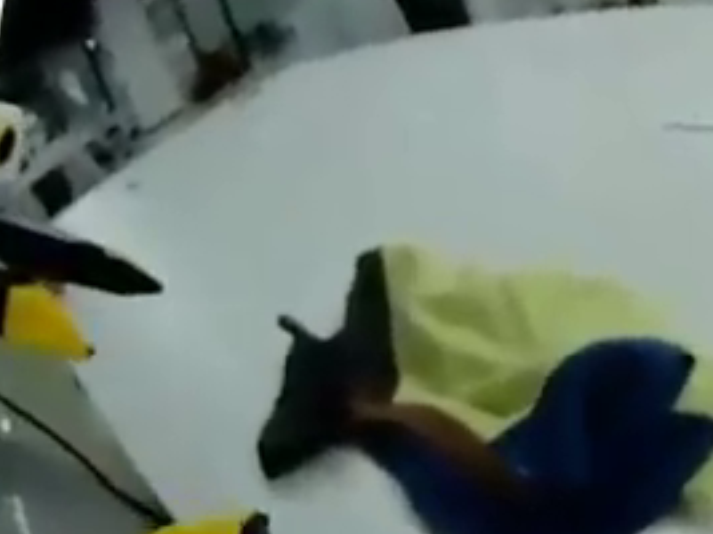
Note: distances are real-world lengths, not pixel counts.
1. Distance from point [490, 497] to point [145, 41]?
Close to 776.3 cm.
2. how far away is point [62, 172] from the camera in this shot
540.2 cm from the camera.
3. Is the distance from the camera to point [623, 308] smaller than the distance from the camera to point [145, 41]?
yes
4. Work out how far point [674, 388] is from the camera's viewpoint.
It's about 21.2 cm away.
